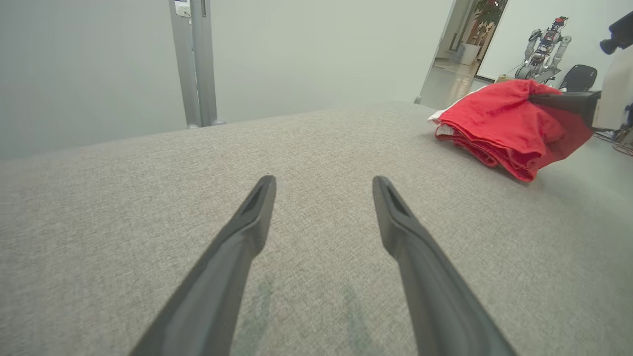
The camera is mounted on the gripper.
Find the depth of the grey post at (198, 64). In centimetres, please. Round it.
=> Somewhere near 52 centimeters.
Find the depth of the spot at pixel (139, 308). In centimetres, please. Round it.
=> Somewhere near 11 centimeters.
Find the depth of the spot at pixel (89, 190). In centimetres, please. Round it.
=> Somewhere near 17 centimeters.
Find the depth of the spot at pixel (208, 58). In centimetres, please. Round it.
=> Somewhere near 53 centimeters.
